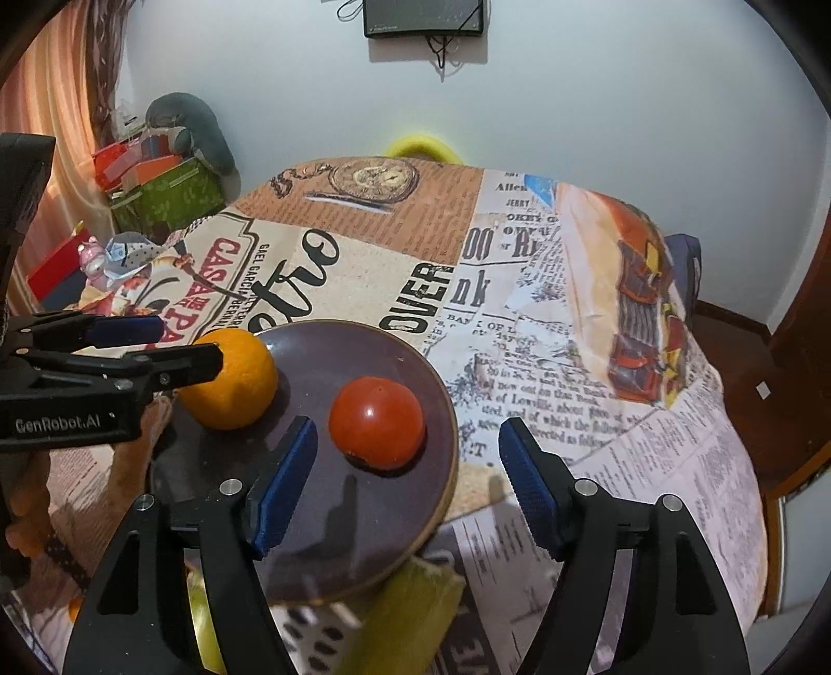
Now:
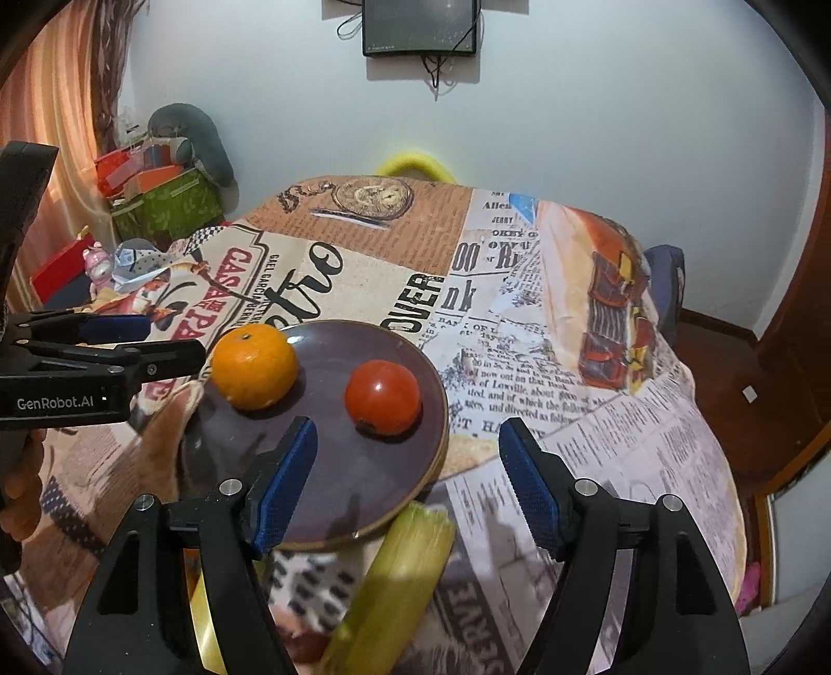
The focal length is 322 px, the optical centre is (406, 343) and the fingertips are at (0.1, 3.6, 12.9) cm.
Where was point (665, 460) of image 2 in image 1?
[701, 486]
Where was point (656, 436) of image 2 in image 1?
[693, 460]
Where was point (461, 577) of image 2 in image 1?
[468, 633]
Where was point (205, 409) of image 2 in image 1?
[178, 428]
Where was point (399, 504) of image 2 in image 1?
[396, 560]
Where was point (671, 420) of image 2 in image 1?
[708, 438]
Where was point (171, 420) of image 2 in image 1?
[142, 442]
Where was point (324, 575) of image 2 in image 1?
[306, 631]
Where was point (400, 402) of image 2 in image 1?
[398, 430]
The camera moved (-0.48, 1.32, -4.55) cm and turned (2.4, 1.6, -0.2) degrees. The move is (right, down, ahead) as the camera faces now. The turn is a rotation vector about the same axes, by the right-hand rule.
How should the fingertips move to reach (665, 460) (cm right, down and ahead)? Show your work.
Same point in image 1: (701, 486)
Lens distortion: too large to triangulate
Estimated depth ≈ 18.1 cm
Right of the camera ≈ 20.7 cm
Down from the camera ≈ 9.3 cm
Offset = (right, down, depth) - fingertips = (20.7, 9.3, 18.1) - (0.1, 3.6, 12.9) = (20.6, 5.7, 5.2) cm
Would the fingertips close on that exact spot? no
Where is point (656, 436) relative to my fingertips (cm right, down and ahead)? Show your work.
Same point in image 1: (693, 460)
Lens distortion: too large to triangulate
Estimated depth ≈ 19.6 cm
Right of the camera ≈ 20.5 cm
Down from the camera ≈ 7.6 cm
Offset = (right, down, depth) - fingertips = (20.5, 7.6, 19.6) - (0.1, 3.6, 12.9) = (20.4, 4.0, 6.7) cm
Would the fingertips close on that exact spot? no
